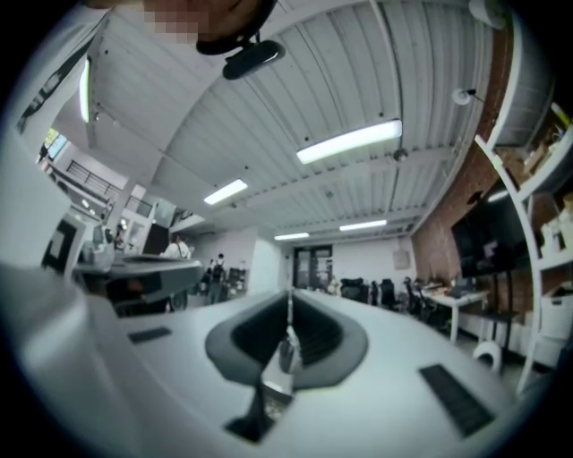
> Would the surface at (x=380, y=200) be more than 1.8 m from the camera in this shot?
yes
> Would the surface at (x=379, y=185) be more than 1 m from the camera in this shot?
yes
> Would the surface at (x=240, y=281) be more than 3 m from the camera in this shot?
yes
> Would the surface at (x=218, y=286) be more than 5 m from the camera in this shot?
no
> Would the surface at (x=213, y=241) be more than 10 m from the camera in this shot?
no
